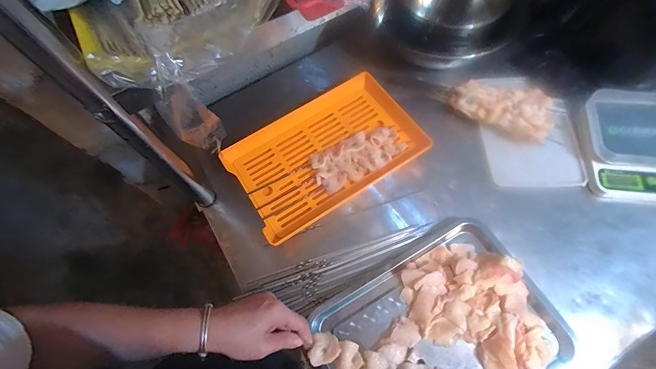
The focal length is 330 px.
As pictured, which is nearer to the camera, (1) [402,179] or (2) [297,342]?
(2) [297,342]

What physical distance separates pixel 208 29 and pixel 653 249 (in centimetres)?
75.0

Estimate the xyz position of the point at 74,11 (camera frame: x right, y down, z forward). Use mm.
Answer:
(-248, -169, 323)

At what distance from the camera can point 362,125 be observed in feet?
2.172

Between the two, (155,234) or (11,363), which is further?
(155,234)

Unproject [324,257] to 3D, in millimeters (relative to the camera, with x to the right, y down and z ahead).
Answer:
(-6, 127, 571)

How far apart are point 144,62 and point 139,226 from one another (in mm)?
1393

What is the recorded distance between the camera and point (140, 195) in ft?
5.020

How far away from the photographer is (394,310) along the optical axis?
0.532 m

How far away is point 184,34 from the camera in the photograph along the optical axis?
333mm

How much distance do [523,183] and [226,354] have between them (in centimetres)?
56.0

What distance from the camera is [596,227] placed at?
1.866 ft

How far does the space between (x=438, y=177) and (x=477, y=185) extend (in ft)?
0.233

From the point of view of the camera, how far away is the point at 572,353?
0.489 m

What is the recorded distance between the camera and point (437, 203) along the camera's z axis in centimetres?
60.2

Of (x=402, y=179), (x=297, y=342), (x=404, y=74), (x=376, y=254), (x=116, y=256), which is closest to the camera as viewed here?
(x=297, y=342)

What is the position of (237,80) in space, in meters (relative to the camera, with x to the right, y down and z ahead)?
(-0.212, -0.244, 0.771)

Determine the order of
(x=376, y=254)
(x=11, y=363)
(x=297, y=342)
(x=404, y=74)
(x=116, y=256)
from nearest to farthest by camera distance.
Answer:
(x=11, y=363) → (x=297, y=342) → (x=376, y=254) → (x=404, y=74) → (x=116, y=256)

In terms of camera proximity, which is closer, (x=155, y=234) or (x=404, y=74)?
(x=404, y=74)

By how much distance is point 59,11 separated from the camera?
31.5cm

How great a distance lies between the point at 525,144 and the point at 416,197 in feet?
0.740

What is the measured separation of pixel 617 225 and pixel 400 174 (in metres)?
0.377

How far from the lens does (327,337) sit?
0.423m
